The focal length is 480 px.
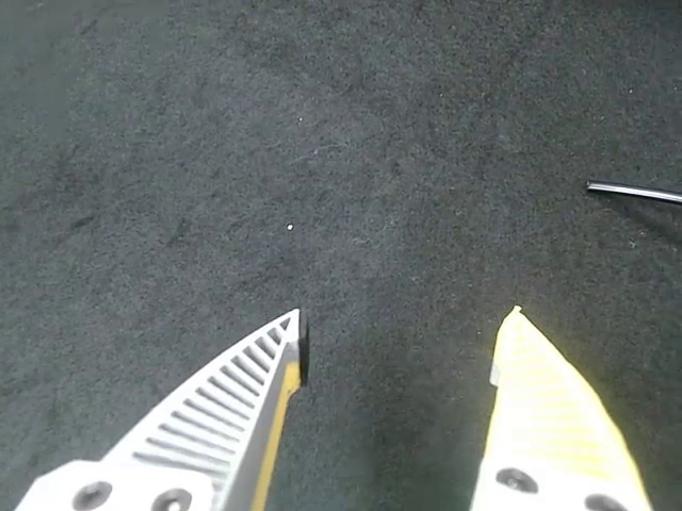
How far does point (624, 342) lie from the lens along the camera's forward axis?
18.1cm

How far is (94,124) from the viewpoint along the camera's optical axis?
202 mm

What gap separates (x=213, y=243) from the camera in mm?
187

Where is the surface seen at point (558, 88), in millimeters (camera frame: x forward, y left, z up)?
(218, -103, 72)

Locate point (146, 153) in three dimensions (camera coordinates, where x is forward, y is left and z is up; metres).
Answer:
(0.198, 0.075, 0.039)

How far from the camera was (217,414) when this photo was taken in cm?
9.1

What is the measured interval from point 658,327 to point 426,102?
0.418ft

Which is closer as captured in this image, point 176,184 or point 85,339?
point 85,339

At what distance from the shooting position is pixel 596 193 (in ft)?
0.66

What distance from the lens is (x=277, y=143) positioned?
203mm

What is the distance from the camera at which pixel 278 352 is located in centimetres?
10.9

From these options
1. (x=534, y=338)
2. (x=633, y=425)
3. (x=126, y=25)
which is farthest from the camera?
(x=126, y=25)

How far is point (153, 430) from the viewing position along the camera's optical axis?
87 millimetres

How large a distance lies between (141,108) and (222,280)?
0.278ft

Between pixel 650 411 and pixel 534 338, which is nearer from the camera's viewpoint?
pixel 534 338

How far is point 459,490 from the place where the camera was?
0.16m

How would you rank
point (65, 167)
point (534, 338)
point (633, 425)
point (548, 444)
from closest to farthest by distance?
point (548, 444)
point (534, 338)
point (633, 425)
point (65, 167)

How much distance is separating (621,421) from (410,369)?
76 millimetres

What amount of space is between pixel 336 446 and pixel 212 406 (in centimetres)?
8.4

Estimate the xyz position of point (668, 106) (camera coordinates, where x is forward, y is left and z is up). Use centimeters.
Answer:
(21.8, -15.2, 6.4)

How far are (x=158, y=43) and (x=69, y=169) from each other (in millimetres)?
70

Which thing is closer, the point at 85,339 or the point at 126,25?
the point at 85,339

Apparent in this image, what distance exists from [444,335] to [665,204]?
11.1 cm
